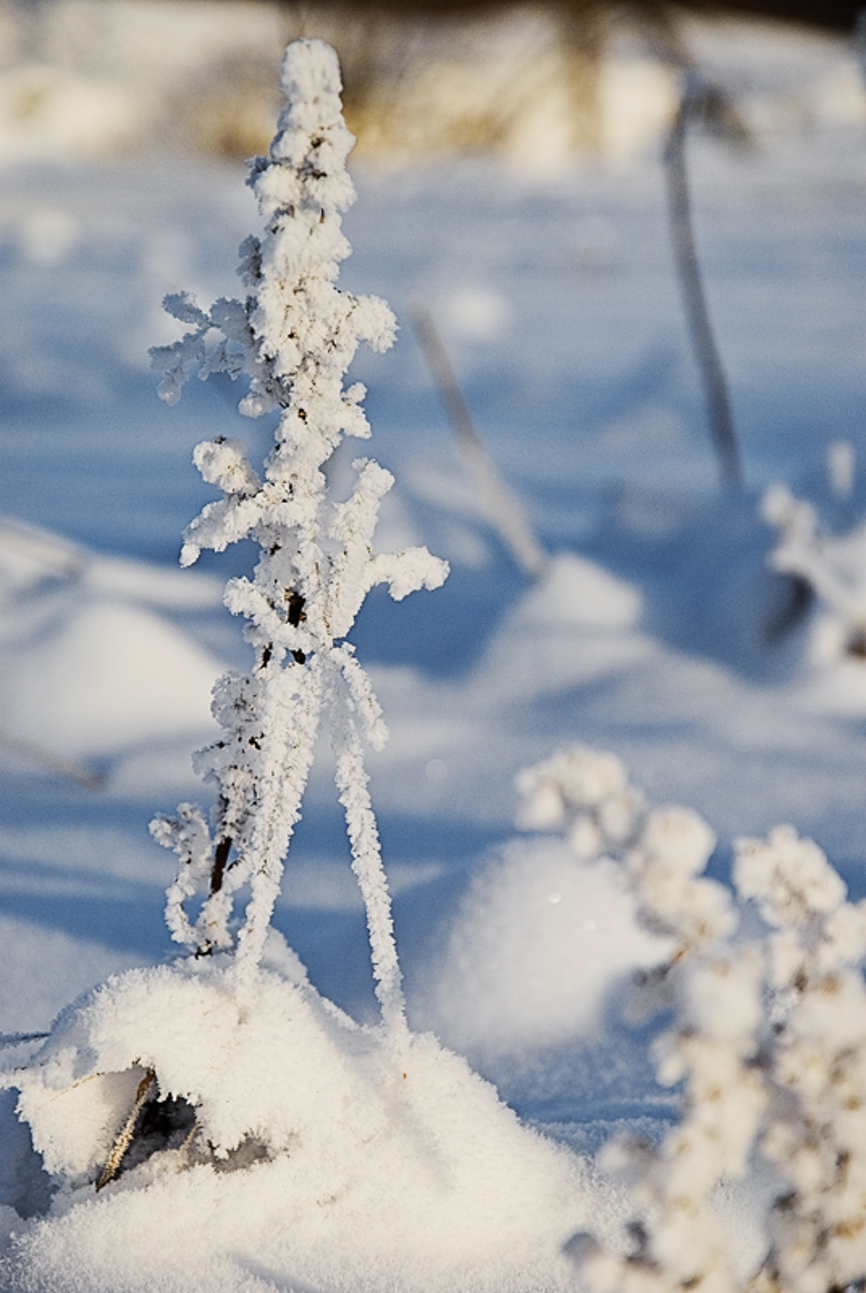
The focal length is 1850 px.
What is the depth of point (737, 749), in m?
0.719
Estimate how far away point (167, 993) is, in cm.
44.6
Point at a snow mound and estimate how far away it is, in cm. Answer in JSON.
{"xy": [537, 951], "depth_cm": 53.8}
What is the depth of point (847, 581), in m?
0.793
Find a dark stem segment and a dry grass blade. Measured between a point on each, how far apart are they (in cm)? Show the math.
Dark stem segment: pixel (697, 296), depth ≈ 96.4 cm
Dry grass blade: pixel (475, 451), depth ≈ 84.2 cm
Difference across the image ≈ 15.1 cm
Depth difference = 96.4 − 84.2 = 12.2 cm
Total distance = √(difference across the image² + depth difference²) = √(15.1² + 12.2²) = 19.4 cm
